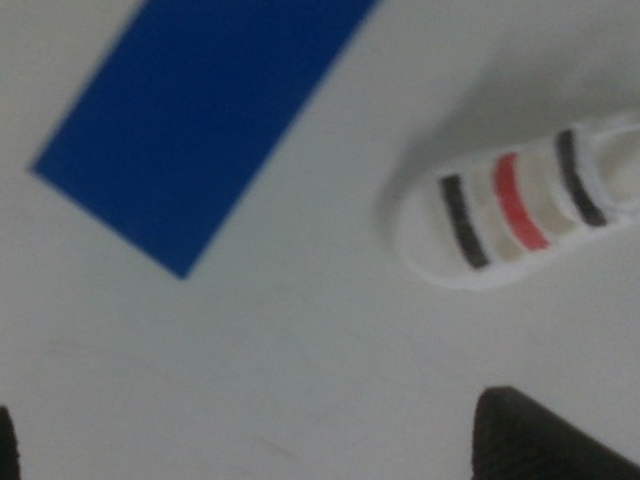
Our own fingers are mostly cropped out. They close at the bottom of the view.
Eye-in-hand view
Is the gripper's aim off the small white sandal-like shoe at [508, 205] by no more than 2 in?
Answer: no
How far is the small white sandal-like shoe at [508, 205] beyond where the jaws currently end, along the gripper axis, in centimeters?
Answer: approximately 19.1 cm
